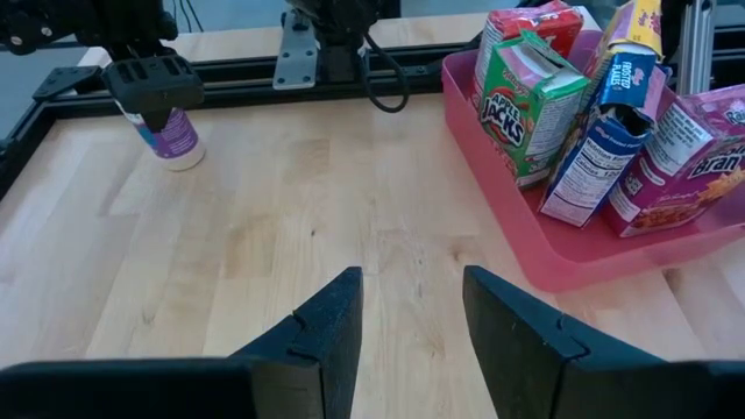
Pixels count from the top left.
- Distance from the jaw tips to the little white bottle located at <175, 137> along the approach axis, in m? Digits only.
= 0.258
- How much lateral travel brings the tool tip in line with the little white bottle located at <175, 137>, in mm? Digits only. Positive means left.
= +200
